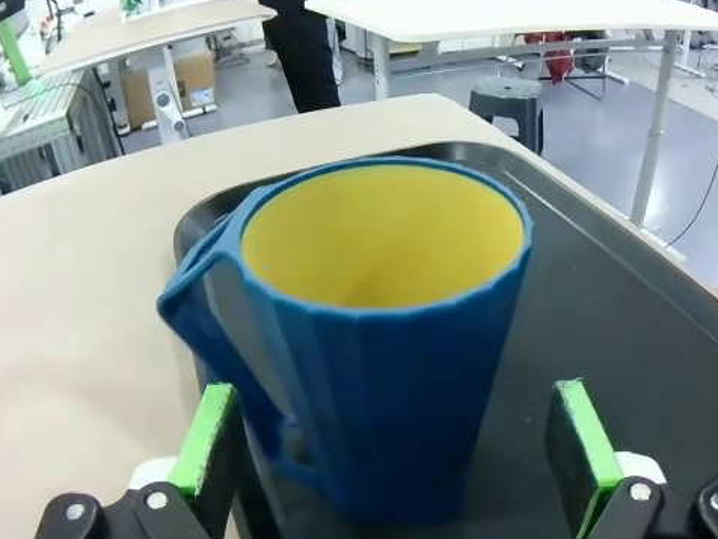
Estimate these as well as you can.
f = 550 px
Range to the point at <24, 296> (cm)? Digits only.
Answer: 33.7
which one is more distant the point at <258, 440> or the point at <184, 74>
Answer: point at <184, 74>
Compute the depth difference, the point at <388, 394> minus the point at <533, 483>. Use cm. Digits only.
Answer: -6.7
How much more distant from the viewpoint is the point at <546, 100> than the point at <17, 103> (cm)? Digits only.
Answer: 147.2
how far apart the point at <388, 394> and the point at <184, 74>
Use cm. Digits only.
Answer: 327.7
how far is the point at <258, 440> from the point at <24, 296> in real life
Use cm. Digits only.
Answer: 24.2
